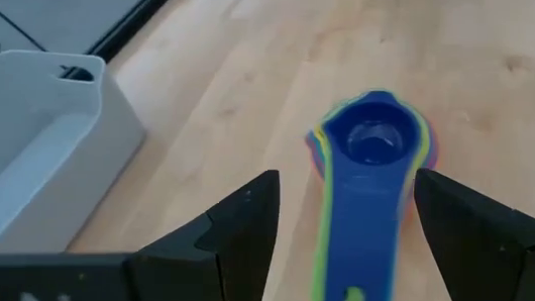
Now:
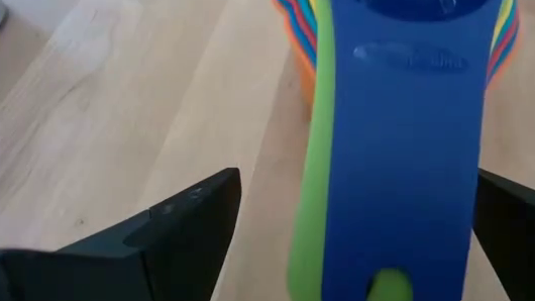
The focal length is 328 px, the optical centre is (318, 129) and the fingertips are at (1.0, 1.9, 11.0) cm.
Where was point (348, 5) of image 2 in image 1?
[340, 157]
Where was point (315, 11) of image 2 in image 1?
[324, 155]
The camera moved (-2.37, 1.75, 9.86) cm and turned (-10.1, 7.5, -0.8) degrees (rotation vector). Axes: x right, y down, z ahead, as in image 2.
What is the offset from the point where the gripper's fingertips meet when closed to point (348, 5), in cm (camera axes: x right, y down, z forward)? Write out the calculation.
In image 1: (340, 157)
Lens distortion: small
With the camera's turn undone = (340, 157) rotated by (10.1, -7.5, 0.8) degrees = (297, 99)
Parallax in y = 99 - 5 = 94 px
Pixels from centre = 99 - 129 = -30 px
Depth = (focal length * move down - pixels from centre * move ahead) / parallax = (328 * 1.75 - (-30) * 9.86) / 94 = (574 - (-295.8)) / 94 = 869.8 / 94 = 9.3 cm
Right of the camera = (x - centre x) * depth / focal length = (348 - 318) * 9.3 / 328 = 0.9 cm
Down from the camera = (y - centre y) * depth / focal length = (5 - 129) * 9.3 / 328 = -3.5 cm
From the fingertips = (right, down, depth) - fingertips = (0.9, -3.5, 9.3) - (1.0, 1.9, 11.0) = (-0.1, -5.4, -1.7) cm
Between the fingers? no
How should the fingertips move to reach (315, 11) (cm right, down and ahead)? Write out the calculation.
In image 1: (324, 155)
Lens distortion: small
With the camera's turn undone = (324, 155) rotated by (10.1, -7.5, 0.8) degrees = (281, 97)
Parallax in y = 97 - 11 = 86 px
Pixels from centre = 97 - 129 = -32 px
Depth = (focal length * move down - pixels from centre * move ahead) / parallax = (328 * 1.75 - (-32) * 9.86) / 86 = (574 - (-315.52)) / 86 = 889.52 / 86 = 10.3 cm
Right of the camera = (x - centre x) * depth / focal length = (315 - 318) * 10.3 / 328 = -0.1 cm
Down from the camera = (y - centre y) * depth / focal length = (11 - 129) * 10.3 / 328 = -3.7 cm
From the fingertips = (right, down, depth) - fingertips = (-0.1, -3.7, 10.3) - (1.0, 1.9, 11.0) = (-1.1, -5.6, -0.7) cm
Between the fingers? no
